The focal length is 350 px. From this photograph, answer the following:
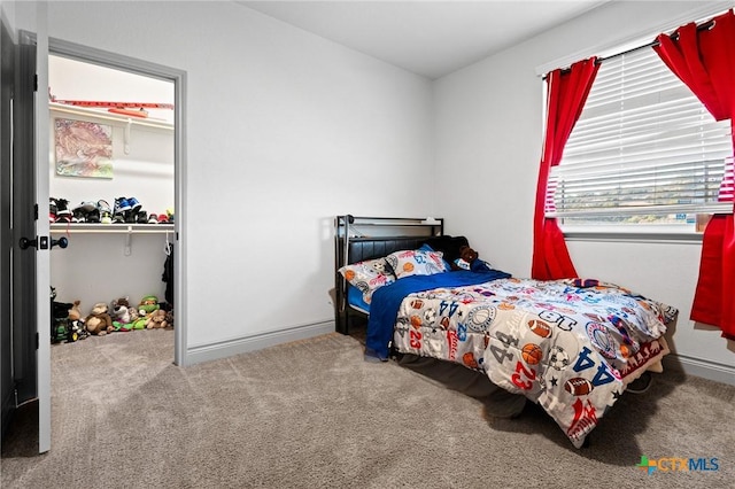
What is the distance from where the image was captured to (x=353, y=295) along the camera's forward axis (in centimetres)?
318

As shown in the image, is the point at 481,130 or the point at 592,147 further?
the point at 481,130

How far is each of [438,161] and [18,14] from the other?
11.7ft

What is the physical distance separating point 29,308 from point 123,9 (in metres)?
1.92

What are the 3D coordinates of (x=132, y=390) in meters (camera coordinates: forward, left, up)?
(2.11, 1.40, -0.87)

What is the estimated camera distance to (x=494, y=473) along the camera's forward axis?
4.61 ft

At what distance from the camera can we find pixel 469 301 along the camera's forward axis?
219cm

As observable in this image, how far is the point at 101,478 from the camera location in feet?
4.49

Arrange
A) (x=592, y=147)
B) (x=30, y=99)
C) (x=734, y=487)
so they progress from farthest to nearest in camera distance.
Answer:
(x=592, y=147), (x=30, y=99), (x=734, y=487)

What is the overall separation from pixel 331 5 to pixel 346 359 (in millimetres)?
2742

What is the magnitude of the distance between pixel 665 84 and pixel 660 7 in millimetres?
527

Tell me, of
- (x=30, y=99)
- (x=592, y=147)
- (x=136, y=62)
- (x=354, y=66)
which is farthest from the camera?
(x=354, y=66)

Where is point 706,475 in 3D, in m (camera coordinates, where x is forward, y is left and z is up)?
(1.40, -1.35, -0.92)

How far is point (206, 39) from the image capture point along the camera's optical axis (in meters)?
2.60

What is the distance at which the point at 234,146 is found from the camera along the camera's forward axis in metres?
2.75

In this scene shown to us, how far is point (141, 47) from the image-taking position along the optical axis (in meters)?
2.36

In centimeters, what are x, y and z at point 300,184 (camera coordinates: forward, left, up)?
(313, 60, 53)

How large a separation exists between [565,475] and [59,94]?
490cm

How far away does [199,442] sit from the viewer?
5.24ft

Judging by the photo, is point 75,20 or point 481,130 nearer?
point 75,20

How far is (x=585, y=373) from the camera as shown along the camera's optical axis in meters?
1.51

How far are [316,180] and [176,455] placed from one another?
7.55 ft
